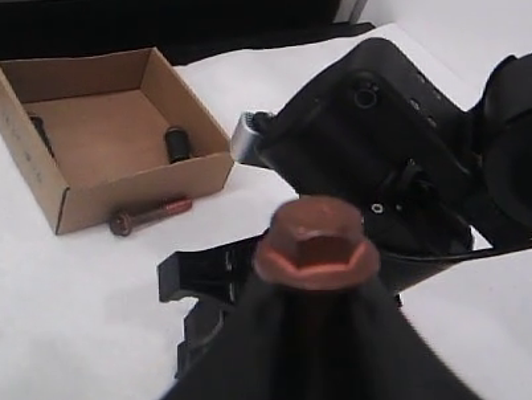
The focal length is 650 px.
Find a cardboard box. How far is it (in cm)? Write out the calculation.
Position in the image: (134, 191)
Endpoints: (9, 150), (215, 119)
Apparent size = √((215 - 9)² + (150 - 119)²) = 208 px
True size ≈ 16.5 cm
Depth = focal length · true size / apparent size = 650 · 16.5 / 208 = 51.6 cm
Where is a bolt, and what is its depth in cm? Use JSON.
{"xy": [148, 216], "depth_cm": 51.7}
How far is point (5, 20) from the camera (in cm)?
60.0
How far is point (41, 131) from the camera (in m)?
0.543
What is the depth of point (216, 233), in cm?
53.9
